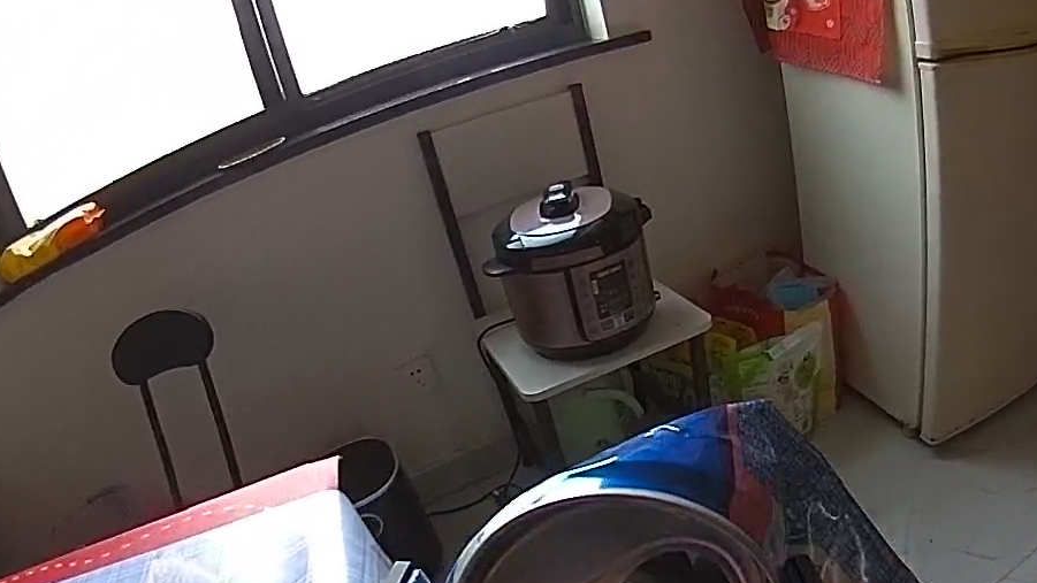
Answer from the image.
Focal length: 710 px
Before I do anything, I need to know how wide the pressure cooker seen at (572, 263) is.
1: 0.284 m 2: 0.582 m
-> 1
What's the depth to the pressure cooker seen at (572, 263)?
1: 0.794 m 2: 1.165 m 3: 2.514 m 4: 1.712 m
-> 2
